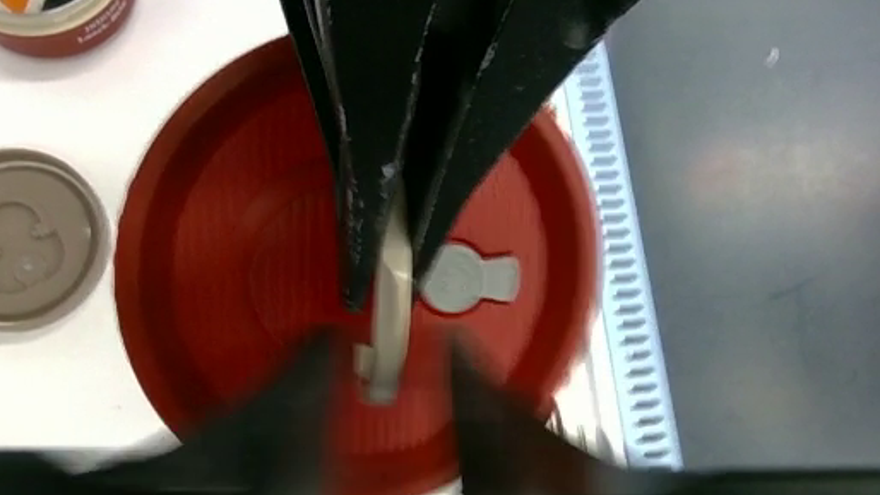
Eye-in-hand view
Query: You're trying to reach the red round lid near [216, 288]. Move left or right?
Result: left
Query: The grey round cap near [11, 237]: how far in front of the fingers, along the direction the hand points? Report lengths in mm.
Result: 198 mm
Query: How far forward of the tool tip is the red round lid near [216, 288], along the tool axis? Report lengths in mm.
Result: 25 mm
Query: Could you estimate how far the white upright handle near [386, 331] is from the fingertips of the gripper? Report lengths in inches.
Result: 0.3 in
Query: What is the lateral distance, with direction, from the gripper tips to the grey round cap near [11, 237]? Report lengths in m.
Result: 0.238 m to the left
